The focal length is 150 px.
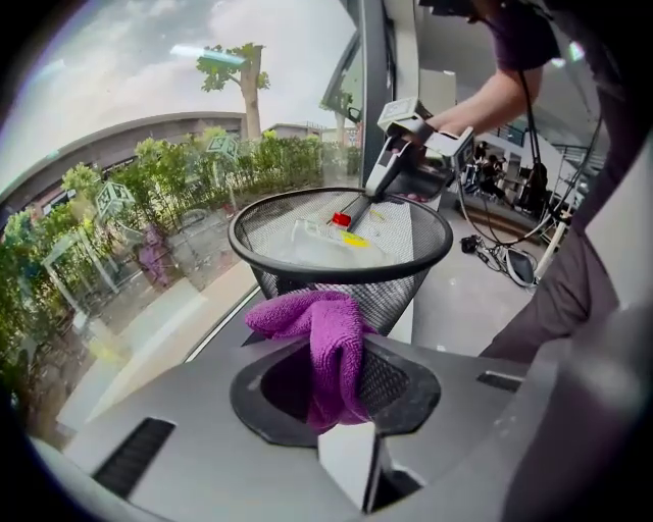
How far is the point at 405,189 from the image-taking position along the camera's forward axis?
22.5 centimetres

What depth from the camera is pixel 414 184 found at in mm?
216

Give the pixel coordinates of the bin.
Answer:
(408, 281)

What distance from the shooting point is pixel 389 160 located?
0.20m

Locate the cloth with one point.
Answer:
(323,342)

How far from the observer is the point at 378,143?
82.2 cm

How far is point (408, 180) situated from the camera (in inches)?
8.57

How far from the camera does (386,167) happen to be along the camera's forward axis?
20.4 centimetres

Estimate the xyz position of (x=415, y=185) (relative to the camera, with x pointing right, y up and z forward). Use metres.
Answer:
(0.140, 0.119, 0.216)

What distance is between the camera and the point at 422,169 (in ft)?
0.65

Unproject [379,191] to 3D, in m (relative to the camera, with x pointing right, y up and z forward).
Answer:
(0.078, 0.106, 0.223)

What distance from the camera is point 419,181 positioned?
0.21 m
